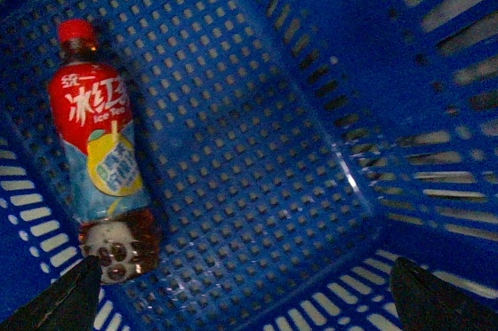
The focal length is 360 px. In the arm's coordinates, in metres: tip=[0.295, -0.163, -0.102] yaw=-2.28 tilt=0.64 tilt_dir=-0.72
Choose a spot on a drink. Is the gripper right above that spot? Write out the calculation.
Drink: at (102, 160)
Spot straight below the gripper: (217, 241)
Gap right in the picture ≈ -0.093 m
Gap up in the picture ≈ 0.064 m
Picture right, in the arm's axes = (cos(yaw), sin(yaw)) = (cos(-2.28), sin(-2.28)) = (-0.651, -0.759)
Picture up, in the arm's axes = (-sin(yaw), cos(yaw)) = (0.759, -0.651)
Move = gap right × picture right + gap up × picture up = -0.093 × (-0.651, -0.759) + 0.064 × (0.759, -0.651) = (0.109, 0.029) m
New position = tip + move = (0.295, -0.163) + (0.109, 0.029) = (0.404, -0.134) m
Distance to move = √(0.109² + 0.029²) = 0.113 m
Lined up (within 0.02 m)? 0.113 ≥ 0.02, so no
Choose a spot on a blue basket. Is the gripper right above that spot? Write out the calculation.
Blue basket: at (427, 106)
Spot straight below the gripper: (217, 241)
Gap right in the picture ≈ 0.126 m
Gap up in the picture ≈ 0.090 m
Picture right, in the arm's axes = (cos(yaw), sin(yaw)) = (cos(-2.28), sin(-2.28)) = (-0.651, -0.759)
Picture up, in the arm's axes = (-sin(yaw), cos(yaw)) = (0.759, -0.651)
Move = gap right × picture right + gap up × picture up = 0.126 × (-0.651, -0.759) + 0.090 × (0.759, -0.651) = (-0.014, -0.154) m
New position = tip + move = (0.295, -0.163) + (-0.014, -0.154) = (0.281, -0.317) m
Distance to move = √((-0.014)² + (-0.154)²) = 0.155 m
Lined up (within 0.02 m)? 0.155 ≥ 0.02, so no
